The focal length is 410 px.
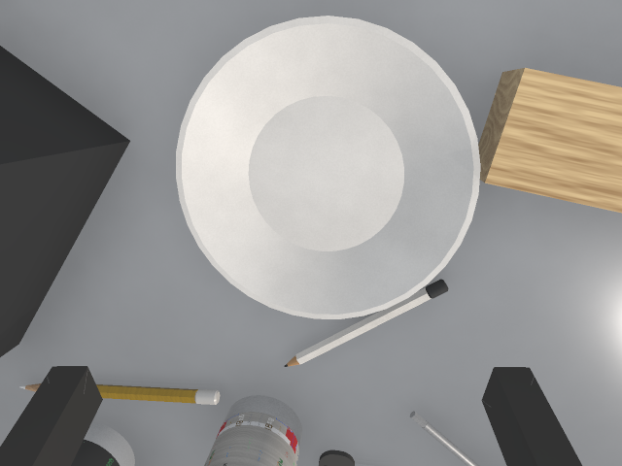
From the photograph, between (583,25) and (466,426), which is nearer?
(583,25)

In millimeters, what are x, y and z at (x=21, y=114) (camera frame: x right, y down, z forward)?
(-125, -51, 177)

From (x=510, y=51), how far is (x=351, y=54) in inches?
2.91

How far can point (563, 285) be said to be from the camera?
220mm

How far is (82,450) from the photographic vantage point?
0.271m

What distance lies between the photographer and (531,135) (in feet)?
0.564

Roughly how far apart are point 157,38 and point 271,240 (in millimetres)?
117

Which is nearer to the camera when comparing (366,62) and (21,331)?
(366,62)

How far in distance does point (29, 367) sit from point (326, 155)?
25.4cm

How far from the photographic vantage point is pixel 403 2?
188 mm

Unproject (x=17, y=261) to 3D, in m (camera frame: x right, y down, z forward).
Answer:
(-0.143, 0.014, 0.200)

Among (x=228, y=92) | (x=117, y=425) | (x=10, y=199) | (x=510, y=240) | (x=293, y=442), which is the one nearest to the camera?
(x=10, y=199)

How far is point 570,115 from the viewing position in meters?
0.168

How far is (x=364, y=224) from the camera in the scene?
0.717 ft

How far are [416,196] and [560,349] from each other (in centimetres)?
12.4

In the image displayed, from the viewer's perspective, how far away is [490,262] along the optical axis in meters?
0.221

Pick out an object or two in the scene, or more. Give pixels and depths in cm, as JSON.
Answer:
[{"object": "plate", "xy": [328, 167], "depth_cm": 21.2}, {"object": "pencil", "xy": [370, 322], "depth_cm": 23.3}]

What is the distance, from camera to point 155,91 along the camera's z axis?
0.704 ft
